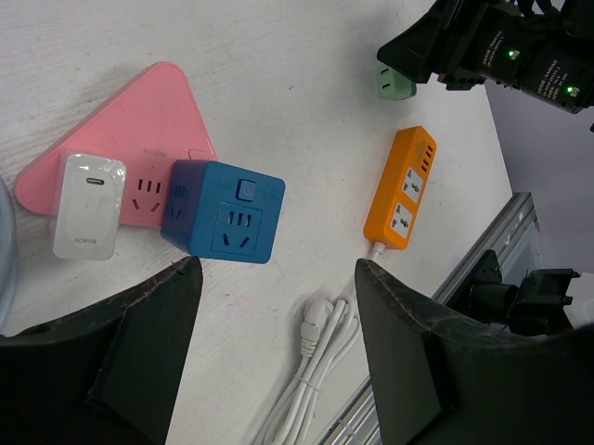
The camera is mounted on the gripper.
closer one (the blue cube socket, the white charger)	the white charger
the pink triangular socket block distance to camera	249 mm
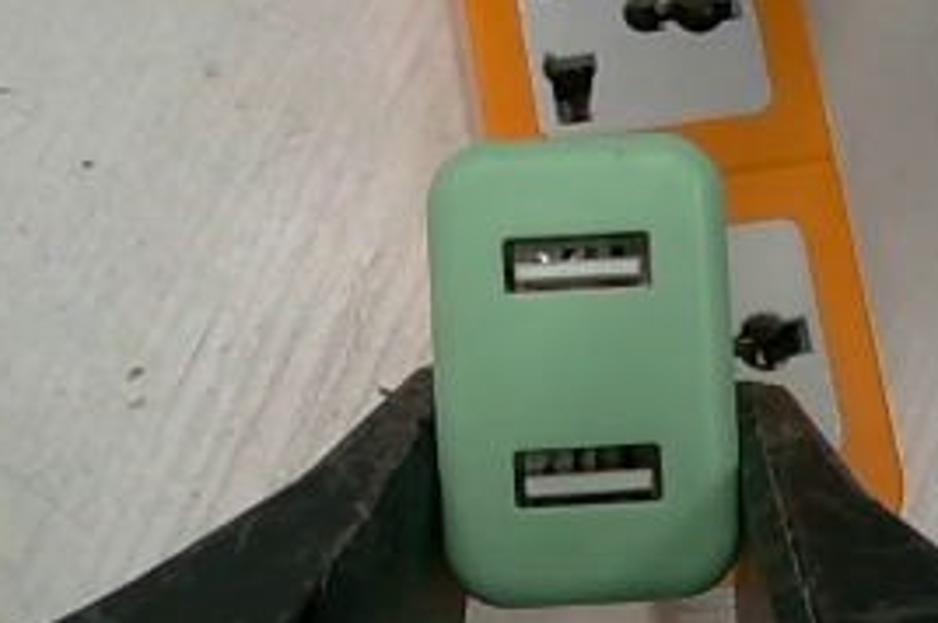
closer one (the orange power strip, the mint-green plug)	the mint-green plug
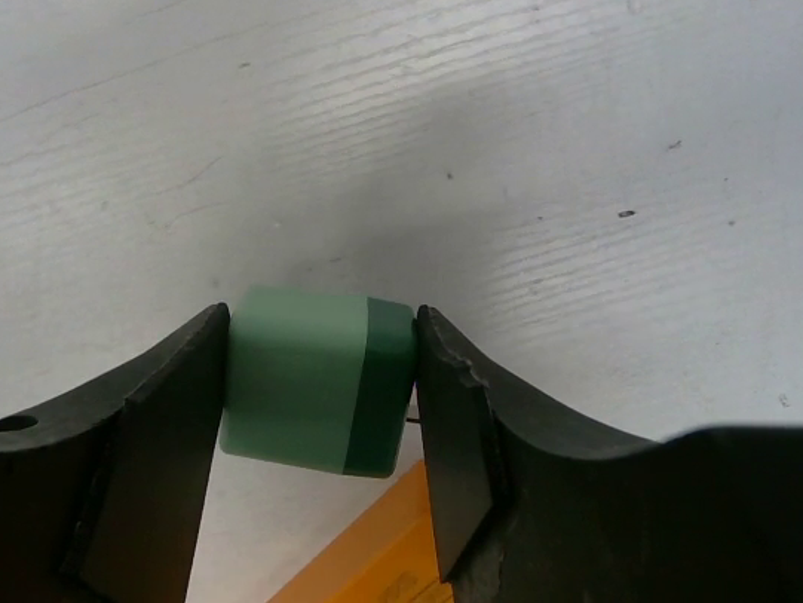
closer one (the green plug, the white table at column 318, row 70)	the green plug
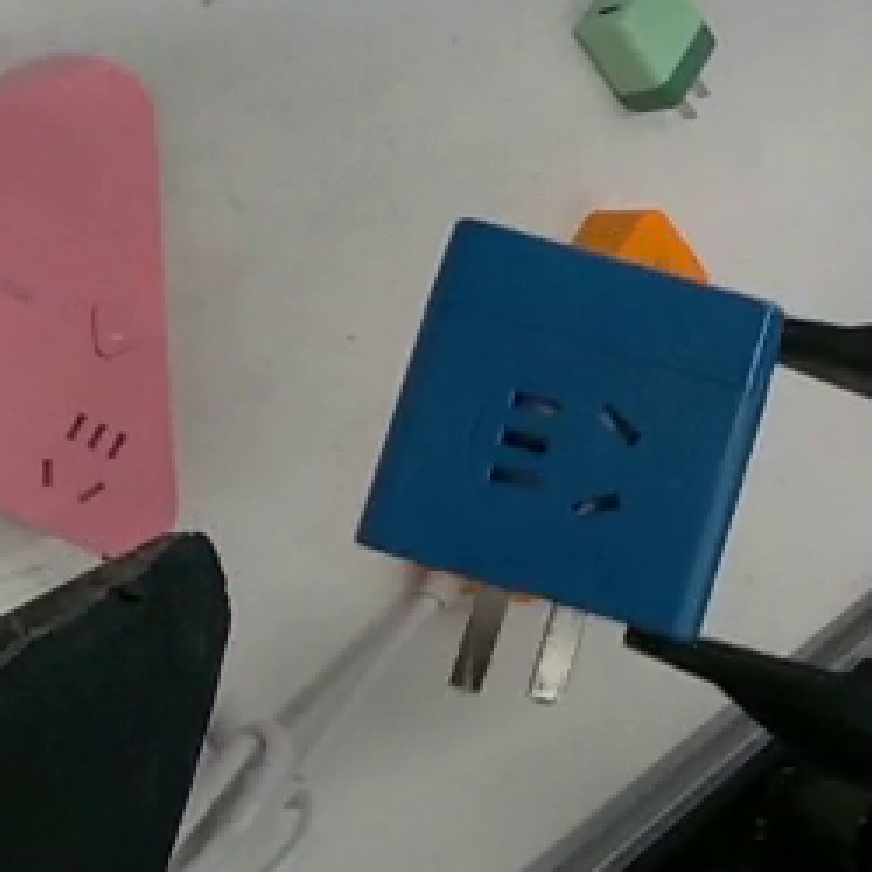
closer one (the small green adapter, the pink strip)	the pink strip
